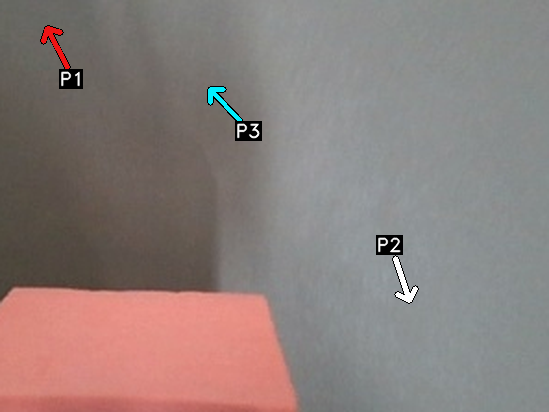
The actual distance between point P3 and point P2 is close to 3.3 inches.
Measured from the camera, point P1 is 7.1 inches away.
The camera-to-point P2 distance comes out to 8.4 inches.
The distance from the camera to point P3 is 7.5 inches.
